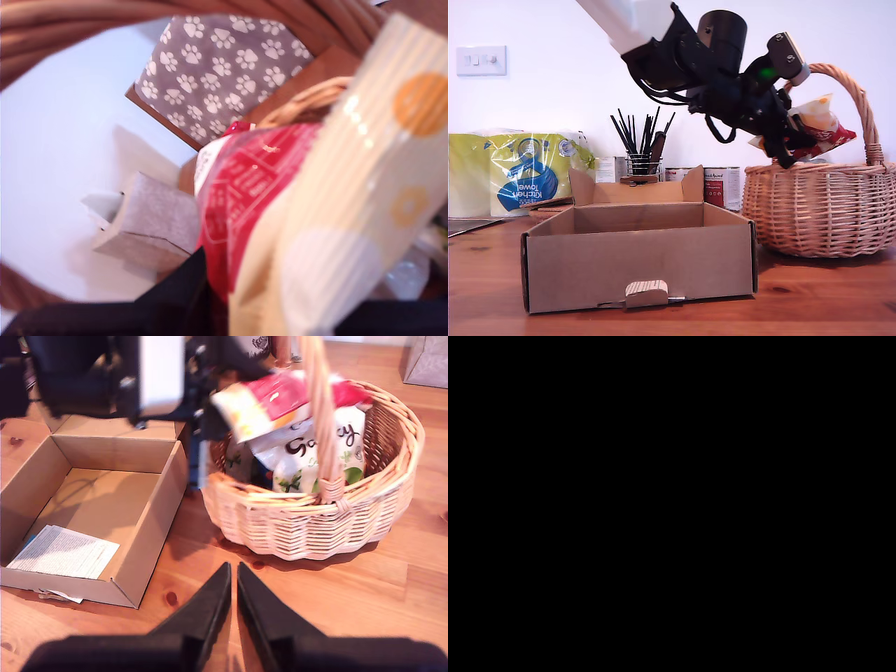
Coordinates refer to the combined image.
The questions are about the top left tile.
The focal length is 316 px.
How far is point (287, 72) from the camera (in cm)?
46.9
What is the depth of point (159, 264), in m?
0.506
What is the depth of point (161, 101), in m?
0.567
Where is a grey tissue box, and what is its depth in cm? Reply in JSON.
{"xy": [150, 223], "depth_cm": 43.8}
